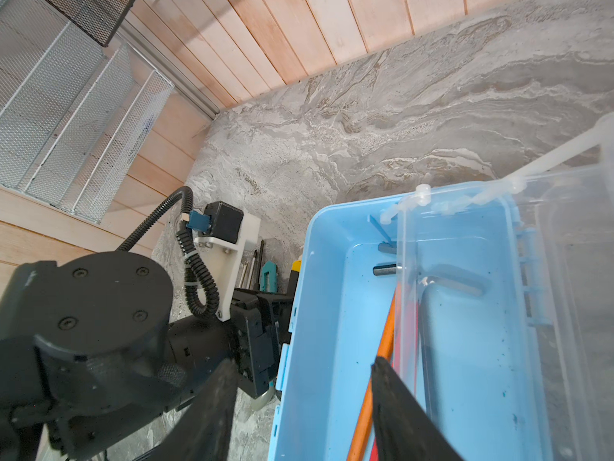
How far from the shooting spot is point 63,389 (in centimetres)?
12.0

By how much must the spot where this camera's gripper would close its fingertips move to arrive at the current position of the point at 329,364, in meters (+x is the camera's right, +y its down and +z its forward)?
(0.026, 0.071, 0.153)

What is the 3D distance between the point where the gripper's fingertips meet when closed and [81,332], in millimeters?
94

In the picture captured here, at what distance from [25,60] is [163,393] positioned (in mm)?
664

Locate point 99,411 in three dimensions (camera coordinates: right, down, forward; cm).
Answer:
(-11.0, 9.0, 13.4)

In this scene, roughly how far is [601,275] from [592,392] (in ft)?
0.229

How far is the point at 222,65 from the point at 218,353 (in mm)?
612

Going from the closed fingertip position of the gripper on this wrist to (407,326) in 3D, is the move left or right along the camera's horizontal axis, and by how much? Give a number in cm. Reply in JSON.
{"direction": "right", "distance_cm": 6.2}

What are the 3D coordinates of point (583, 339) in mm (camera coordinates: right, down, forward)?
(178, 66, 174)

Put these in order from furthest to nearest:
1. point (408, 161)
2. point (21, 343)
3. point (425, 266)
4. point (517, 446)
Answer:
point (408, 161)
point (425, 266)
point (517, 446)
point (21, 343)

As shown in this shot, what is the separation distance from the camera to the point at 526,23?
0.917ft

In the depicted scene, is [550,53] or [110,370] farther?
[550,53]

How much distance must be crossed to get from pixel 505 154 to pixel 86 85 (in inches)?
28.64

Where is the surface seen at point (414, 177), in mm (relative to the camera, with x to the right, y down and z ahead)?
(117, -55, 287)

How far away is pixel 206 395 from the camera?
0.244ft

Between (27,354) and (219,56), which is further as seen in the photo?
(219,56)

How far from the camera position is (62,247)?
54.1 cm

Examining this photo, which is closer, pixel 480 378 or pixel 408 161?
pixel 480 378

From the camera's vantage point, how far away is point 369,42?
435 mm

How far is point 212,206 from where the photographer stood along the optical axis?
0.223 metres

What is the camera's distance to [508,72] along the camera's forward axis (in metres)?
0.270

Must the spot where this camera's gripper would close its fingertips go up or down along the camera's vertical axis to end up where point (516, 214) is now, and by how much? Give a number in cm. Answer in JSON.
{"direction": "up", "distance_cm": 5.8}

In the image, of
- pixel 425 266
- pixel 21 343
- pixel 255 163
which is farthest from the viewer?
pixel 255 163

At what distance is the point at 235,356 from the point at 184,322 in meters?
0.048

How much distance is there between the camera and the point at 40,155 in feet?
1.580

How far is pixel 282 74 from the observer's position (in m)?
0.558

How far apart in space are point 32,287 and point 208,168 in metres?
0.527
